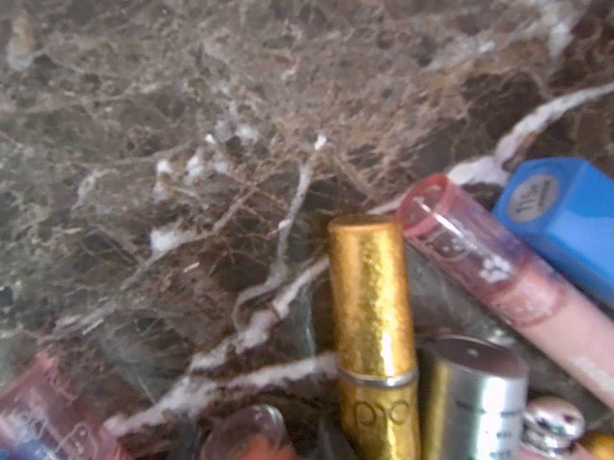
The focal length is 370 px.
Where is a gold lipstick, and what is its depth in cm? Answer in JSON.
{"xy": [369, 269], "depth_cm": 8.4}
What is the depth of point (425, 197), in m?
0.09
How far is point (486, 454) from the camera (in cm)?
8.5
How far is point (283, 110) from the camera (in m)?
0.10
